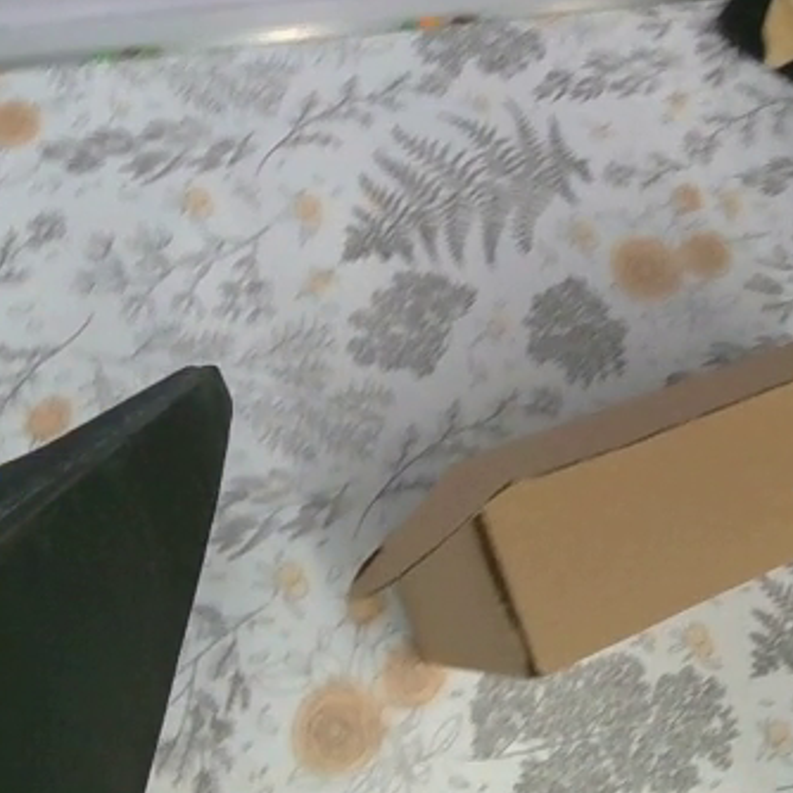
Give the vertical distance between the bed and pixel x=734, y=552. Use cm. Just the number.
18.5
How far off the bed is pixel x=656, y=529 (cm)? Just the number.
18.8
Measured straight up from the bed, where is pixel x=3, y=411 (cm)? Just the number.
0.0
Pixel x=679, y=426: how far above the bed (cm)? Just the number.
19.3
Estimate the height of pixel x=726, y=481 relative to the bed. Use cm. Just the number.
18.9
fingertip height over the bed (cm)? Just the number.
36.9
